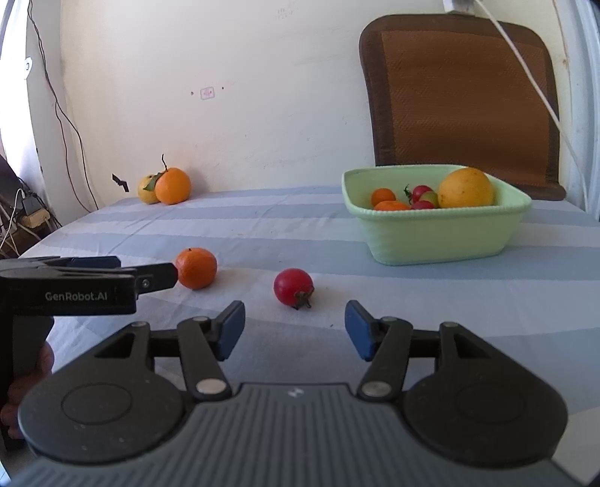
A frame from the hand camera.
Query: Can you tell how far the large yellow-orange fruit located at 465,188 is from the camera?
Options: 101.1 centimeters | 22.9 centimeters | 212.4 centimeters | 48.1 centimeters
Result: 22.9 centimeters
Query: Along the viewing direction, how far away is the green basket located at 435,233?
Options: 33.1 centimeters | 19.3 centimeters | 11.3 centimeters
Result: 19.3 centimeters
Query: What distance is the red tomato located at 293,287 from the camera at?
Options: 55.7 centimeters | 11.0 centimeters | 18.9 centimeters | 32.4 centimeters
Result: 18.9 centimeters
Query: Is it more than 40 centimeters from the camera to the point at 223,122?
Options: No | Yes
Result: Yes
